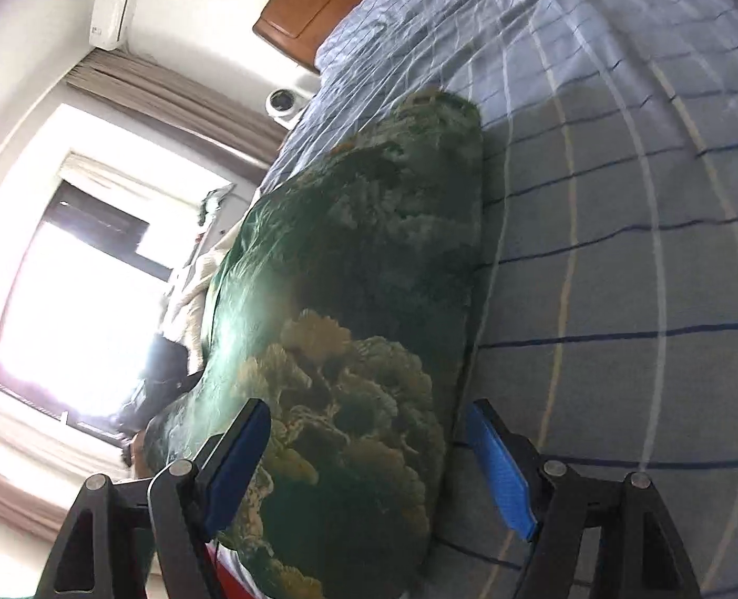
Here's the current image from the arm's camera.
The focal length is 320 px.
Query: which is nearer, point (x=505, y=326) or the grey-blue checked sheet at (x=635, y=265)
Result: grey-blue checked sheet at (x=635, y=265)
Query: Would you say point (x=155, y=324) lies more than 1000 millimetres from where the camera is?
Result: Yep.
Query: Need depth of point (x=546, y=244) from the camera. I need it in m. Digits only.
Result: 0.129
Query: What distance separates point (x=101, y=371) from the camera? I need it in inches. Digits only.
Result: 74.7
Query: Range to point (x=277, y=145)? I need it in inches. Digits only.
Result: 84.3
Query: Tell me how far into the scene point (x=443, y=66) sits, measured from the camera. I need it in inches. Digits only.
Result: 13.3
